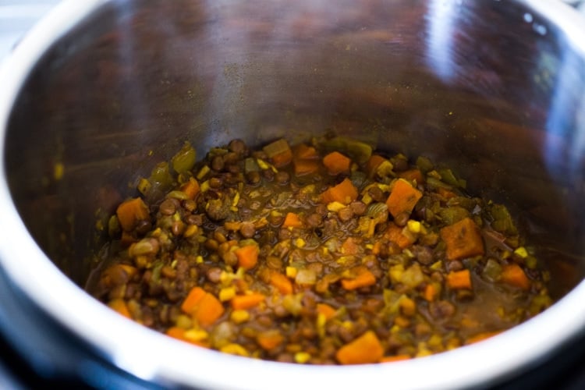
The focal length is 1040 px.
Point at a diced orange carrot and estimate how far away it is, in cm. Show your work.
Location: (462, 239)
Endpoints: (441, 235), (483, 244)
Span in the image = √((483 - 441)² + (244 - 235)²) = 43 px
Real span ≈ 2.0 cm
Depth = focal length × real span / span in the image = 1040 × 2.0 / 43 = 48.4 cm
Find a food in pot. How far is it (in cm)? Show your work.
Location: (316, 255)
Endpoints: (110, 242), (547, 274)
Span in the image = √((547 - 110)² + (274 - 242)²) = 438 px
Real span ≈ 20.0 cm
Depth = focal length × real span / span in the image = 1040 × 20.0 / 438 = 47.5 cm
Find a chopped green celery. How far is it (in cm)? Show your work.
Location: (349, 148)
Endpoints: (323, 141), (371, 154)
Span in the image = √((371 - 323)² + (154 - 141)²) = 50 px
Real span ≈ 2.6 cm
Depth = focal length × real span / span in the image = 1040 × 2.6 / 50 = 54.1 cm
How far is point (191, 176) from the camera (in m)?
0.519
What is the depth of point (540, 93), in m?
0.465
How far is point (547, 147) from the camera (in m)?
0.472
